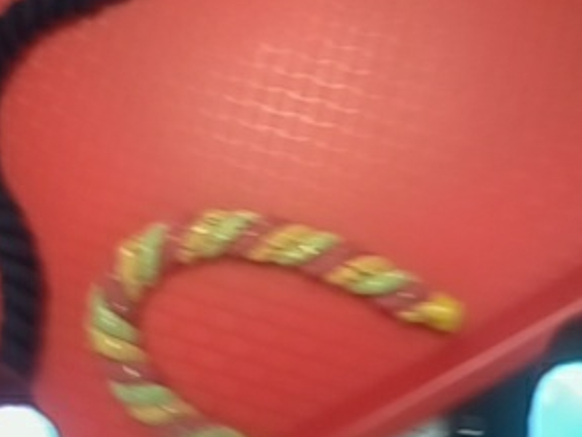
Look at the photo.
Tell me how far into the scene point (411, 31) sits, measured from the camera. (Unit: centimetres) Answer in JSON.
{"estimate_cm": 26.3}
Work out how far point (111, 409) is from the camera's viewpoint. (Unit: centimetres) Answer in JSON.
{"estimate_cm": 26.4}
So how far away from us is point (270, 31) in this picture? (Unit: centimetres) Answer in JSON.
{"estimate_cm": 26.8}
